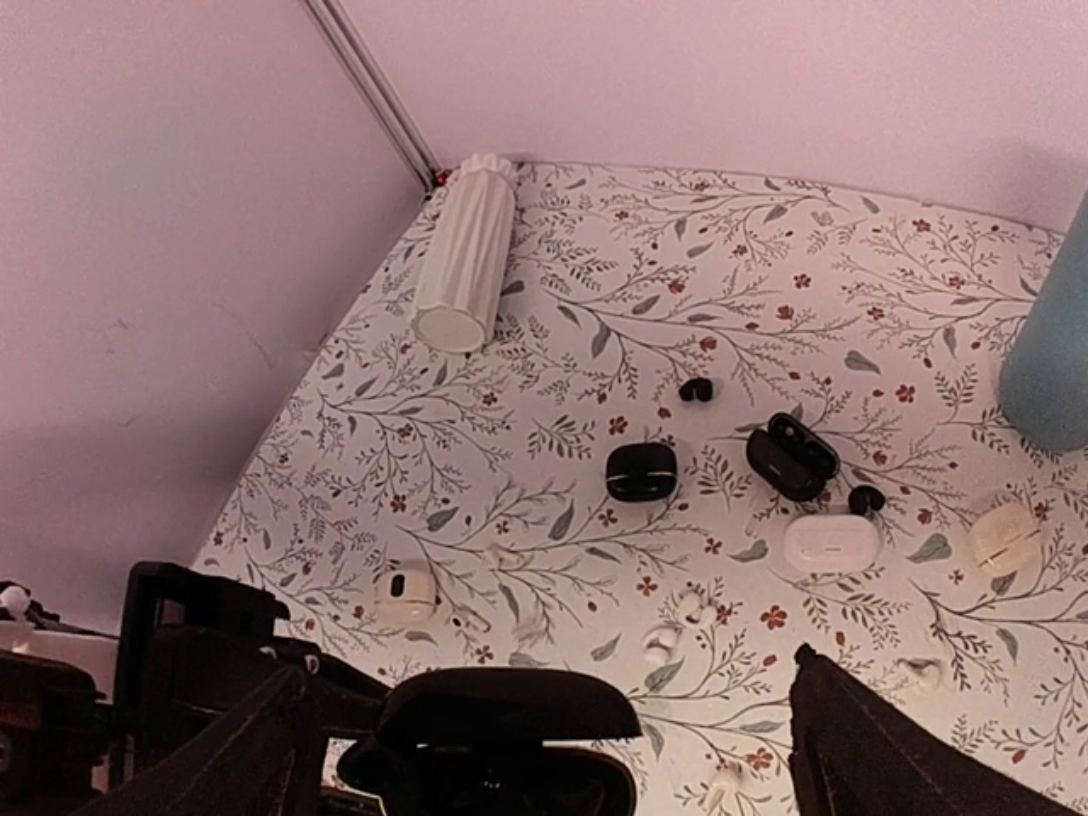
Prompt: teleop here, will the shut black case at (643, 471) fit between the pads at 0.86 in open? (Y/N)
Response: N.

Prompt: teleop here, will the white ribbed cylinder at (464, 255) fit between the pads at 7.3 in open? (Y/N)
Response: Y.

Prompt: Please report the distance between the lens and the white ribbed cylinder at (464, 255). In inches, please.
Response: Looks like 21.2 in.

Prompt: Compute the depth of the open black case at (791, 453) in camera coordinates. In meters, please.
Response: 0.385 m or so.

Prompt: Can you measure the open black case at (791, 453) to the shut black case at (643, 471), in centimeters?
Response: About 10.8 cm, straight-line.

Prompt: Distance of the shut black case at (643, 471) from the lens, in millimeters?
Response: Somewhere near 415 mm.

